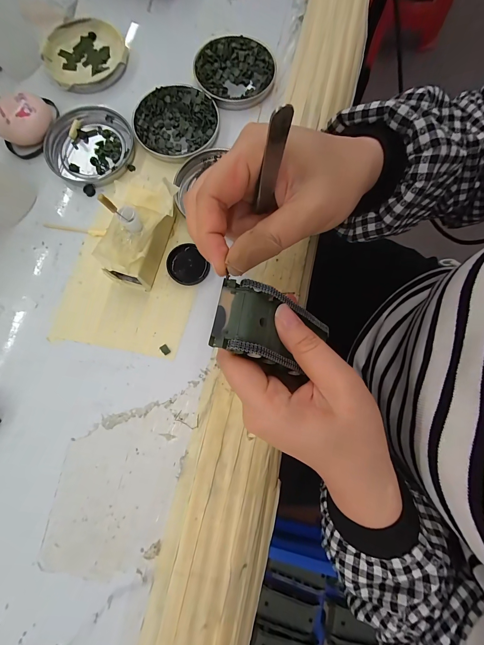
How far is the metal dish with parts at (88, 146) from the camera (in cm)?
26.0
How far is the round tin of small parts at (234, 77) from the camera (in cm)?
27.4
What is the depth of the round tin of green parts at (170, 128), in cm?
26.3
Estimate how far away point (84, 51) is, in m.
0.27
